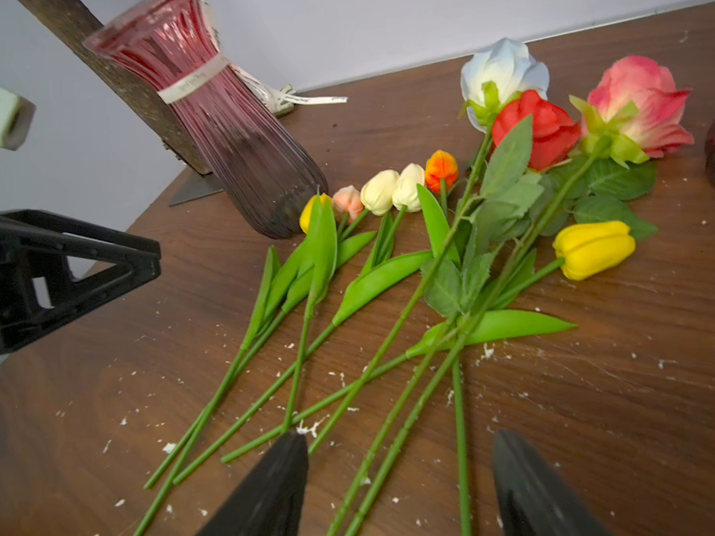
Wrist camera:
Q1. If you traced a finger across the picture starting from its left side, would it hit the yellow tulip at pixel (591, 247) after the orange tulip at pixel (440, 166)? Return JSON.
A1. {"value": "yes"}

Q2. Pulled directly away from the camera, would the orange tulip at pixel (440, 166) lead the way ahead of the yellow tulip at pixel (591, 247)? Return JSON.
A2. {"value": "yes"}

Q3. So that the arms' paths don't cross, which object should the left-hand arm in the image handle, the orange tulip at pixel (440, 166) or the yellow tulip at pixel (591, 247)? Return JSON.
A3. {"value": "the orange tulip"}

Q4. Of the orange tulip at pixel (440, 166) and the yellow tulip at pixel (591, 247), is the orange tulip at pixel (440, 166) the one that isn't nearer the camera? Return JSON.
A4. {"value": "yes"}

